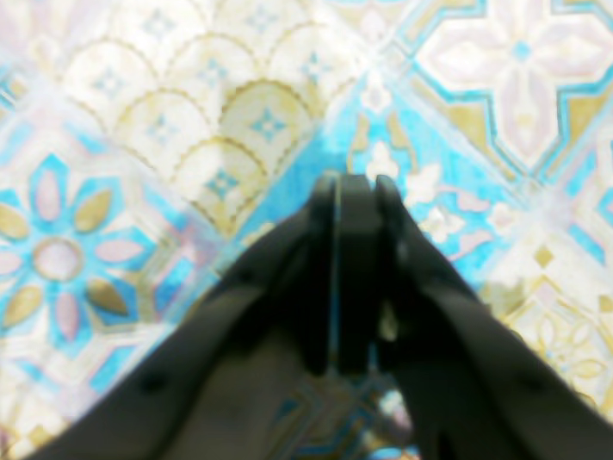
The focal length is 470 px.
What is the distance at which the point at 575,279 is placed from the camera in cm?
18.7

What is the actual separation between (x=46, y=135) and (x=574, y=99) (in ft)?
0.691

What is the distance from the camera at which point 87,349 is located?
0.621 ft

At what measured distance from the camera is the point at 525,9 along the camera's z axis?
0.605 ft

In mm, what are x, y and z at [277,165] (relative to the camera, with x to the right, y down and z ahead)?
(-11, -25, 187)

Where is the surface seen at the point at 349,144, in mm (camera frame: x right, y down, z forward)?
(18, -34, 187)

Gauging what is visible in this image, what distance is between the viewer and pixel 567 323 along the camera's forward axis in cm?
18.8

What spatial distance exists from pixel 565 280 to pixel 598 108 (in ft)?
0.242

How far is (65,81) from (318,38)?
97mm

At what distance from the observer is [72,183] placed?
7.39 inches

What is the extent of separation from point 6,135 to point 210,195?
0.258 ft

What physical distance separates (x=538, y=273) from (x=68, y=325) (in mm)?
189

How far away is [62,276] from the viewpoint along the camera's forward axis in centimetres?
18.9

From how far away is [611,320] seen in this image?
0.188 metres

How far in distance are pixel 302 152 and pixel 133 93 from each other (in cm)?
6.8

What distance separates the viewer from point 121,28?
0.613 ft

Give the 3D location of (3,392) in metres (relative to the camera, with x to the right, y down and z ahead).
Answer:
(-0.115, 0.062, 0.190)

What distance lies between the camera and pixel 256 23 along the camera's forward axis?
18.6 centimetres
